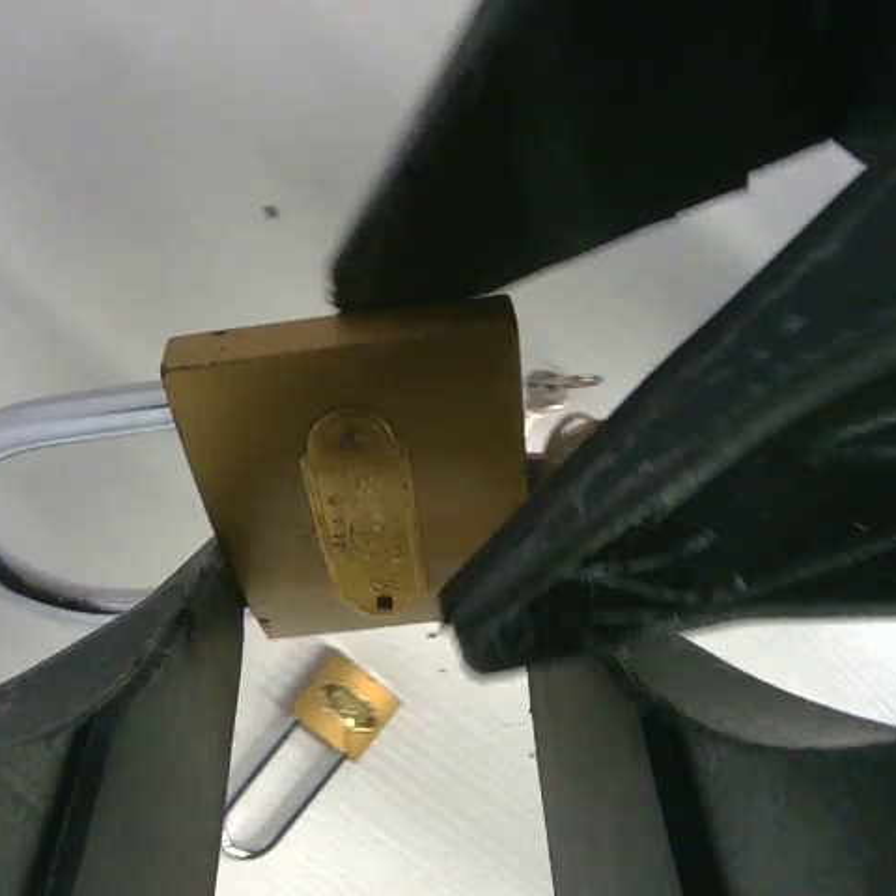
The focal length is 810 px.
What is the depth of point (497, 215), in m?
0.111
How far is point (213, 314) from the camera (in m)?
0.274
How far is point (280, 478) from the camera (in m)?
0.127
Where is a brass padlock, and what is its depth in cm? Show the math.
Location: (348, 415)
Edges: (198, 489), (522, 452)
Size in pixels = √((522 − 198)² + (489 − 452)²) = 326 px
Actual size ≈ 5.2 cm
Distance = focal length × actual size / size in pixels = 810 × 5.2 / 326 = 12.9 cm
